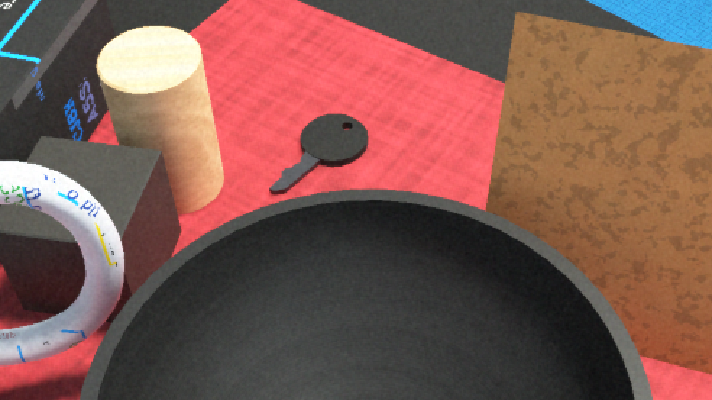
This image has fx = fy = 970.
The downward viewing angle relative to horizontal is 48°.
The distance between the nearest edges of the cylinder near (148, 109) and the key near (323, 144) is 1.7cm.
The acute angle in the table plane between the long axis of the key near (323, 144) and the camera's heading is 22°.
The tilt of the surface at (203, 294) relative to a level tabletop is 72°.
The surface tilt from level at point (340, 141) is 0°.
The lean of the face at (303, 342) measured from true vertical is 43°.
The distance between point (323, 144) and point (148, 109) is 7.5cm.
